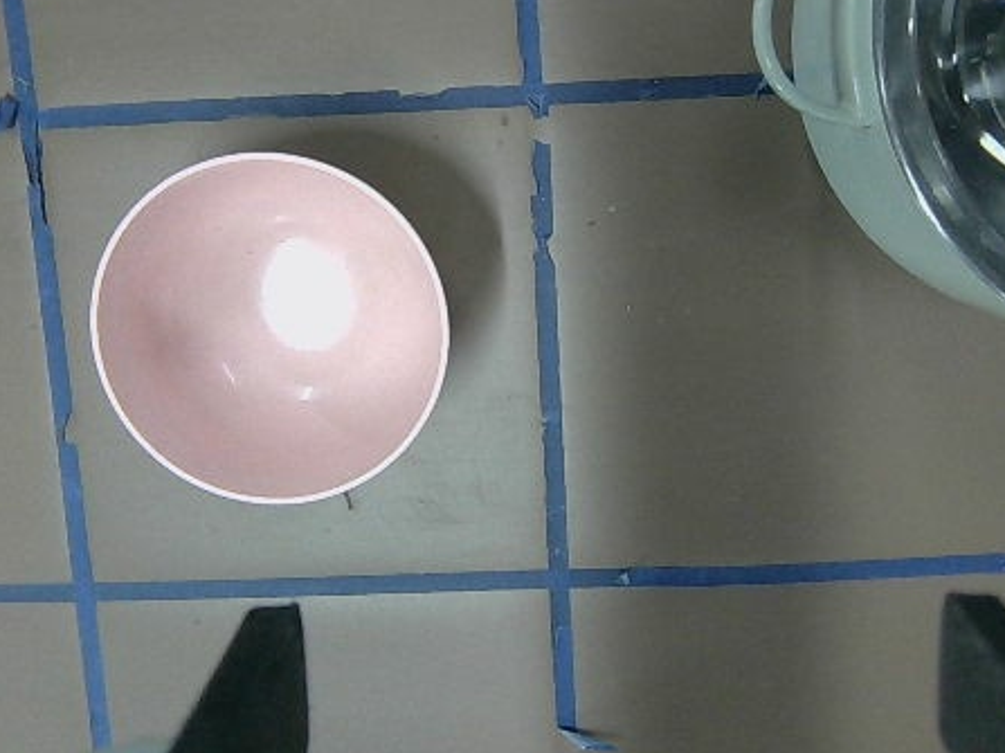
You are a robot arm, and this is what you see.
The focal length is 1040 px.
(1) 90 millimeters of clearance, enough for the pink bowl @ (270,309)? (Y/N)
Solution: N
